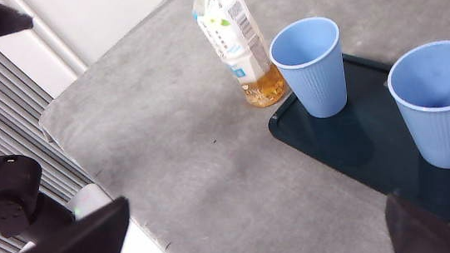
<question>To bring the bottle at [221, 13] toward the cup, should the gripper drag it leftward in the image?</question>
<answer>no</answer>
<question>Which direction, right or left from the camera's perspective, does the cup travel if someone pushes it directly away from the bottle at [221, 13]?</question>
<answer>right</answer>
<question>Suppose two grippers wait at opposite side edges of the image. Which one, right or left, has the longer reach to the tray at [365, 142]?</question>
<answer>left</answer>
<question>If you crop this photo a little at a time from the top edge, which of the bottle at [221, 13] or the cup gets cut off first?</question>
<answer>the bottle</answer>
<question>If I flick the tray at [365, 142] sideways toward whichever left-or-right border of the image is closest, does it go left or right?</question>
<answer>right</answer>
